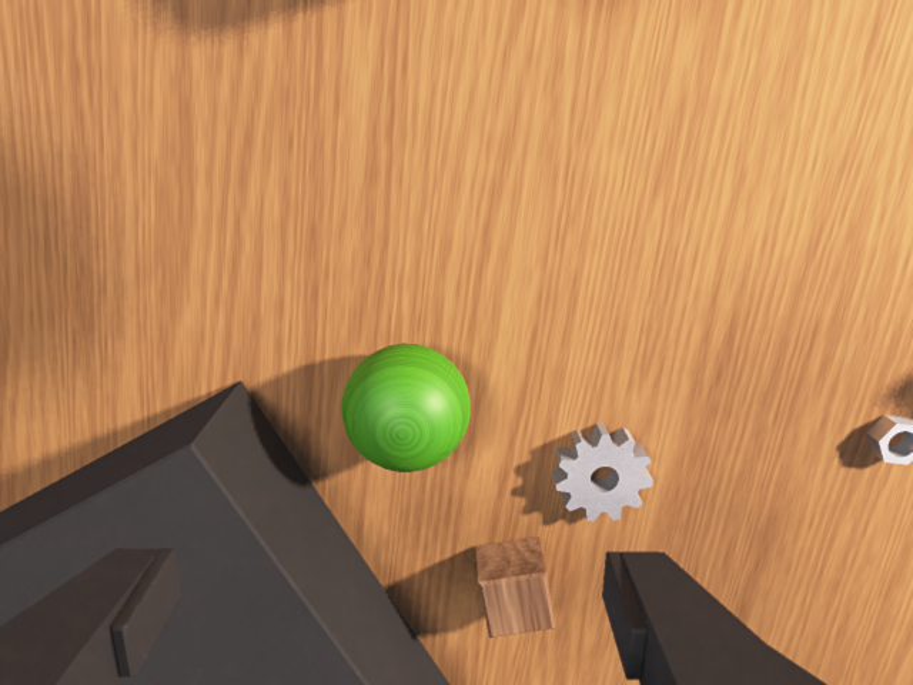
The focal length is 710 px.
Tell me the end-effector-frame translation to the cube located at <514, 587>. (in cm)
2.8 cm right, 6.6 cm down, 7.9 cm forward
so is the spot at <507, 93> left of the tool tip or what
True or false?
false
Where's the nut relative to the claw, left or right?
right
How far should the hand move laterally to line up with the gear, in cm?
5.2 cm right
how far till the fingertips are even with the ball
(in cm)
6.7 cm
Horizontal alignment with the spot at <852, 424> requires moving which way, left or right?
right
